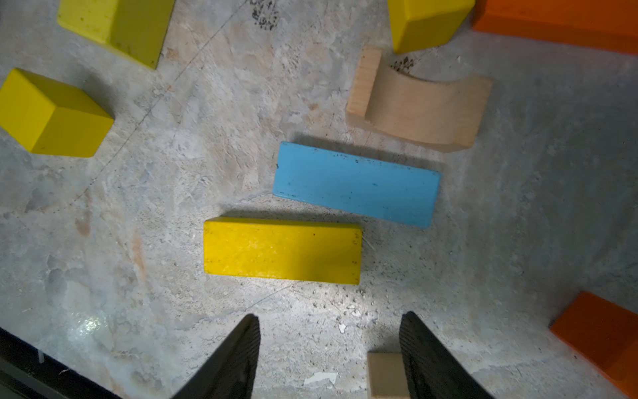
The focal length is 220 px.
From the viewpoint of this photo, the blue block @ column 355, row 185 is 12 centimeters away.
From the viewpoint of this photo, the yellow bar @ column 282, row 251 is 13 centimeters away.
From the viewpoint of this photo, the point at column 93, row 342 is 15 centimeters away.
